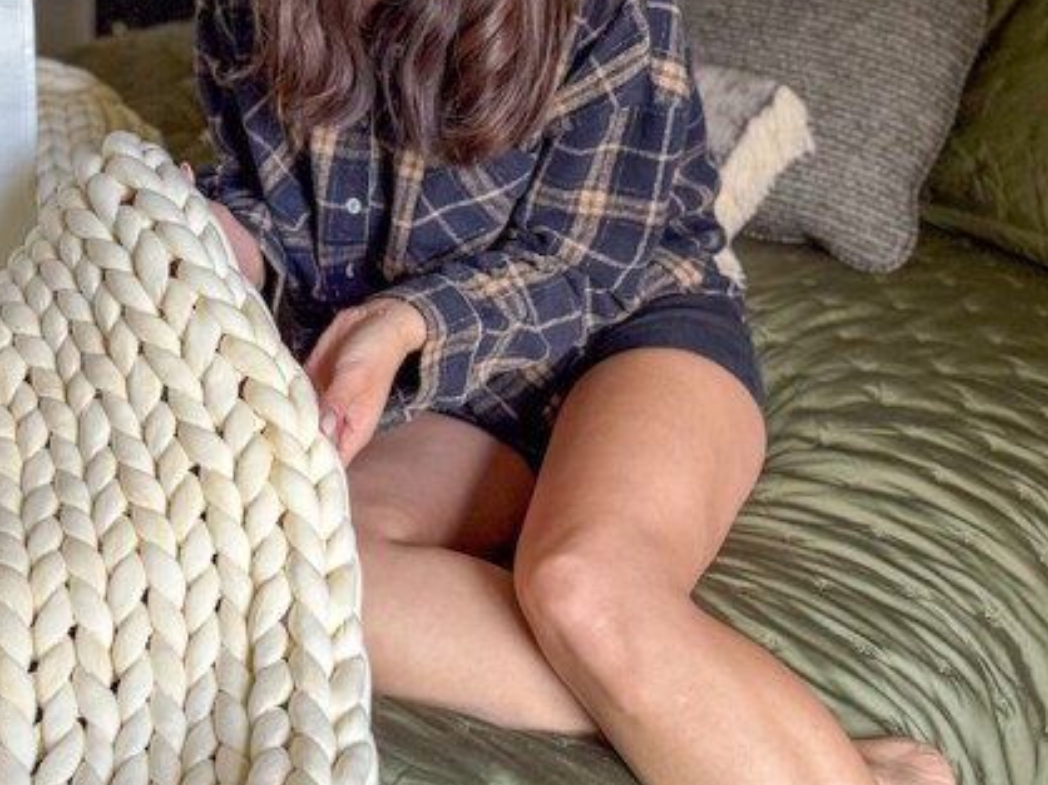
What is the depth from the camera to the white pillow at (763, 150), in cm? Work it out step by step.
Edges: (711, 64), (736, 237)
Actual size across the line of sight ≈ 17.8 cm
Size in the image = √((736 − 711)² + (237 − 64)²) = 175 px
Focal length ≈ 1730 px
Depth = focal length × actual size ÷ size in the image = 1730 × 17.8 ÷ 175 = 176.0 cm
